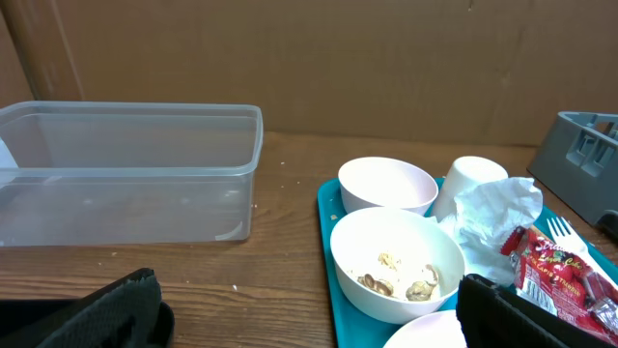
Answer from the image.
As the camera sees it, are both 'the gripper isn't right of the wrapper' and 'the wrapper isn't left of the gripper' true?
yes
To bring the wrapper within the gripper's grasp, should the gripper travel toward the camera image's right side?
yes
